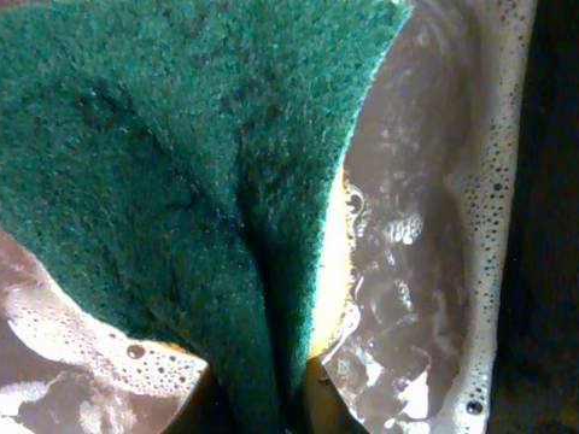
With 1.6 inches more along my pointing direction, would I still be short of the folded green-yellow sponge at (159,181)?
No
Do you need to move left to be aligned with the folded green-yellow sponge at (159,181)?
Yes
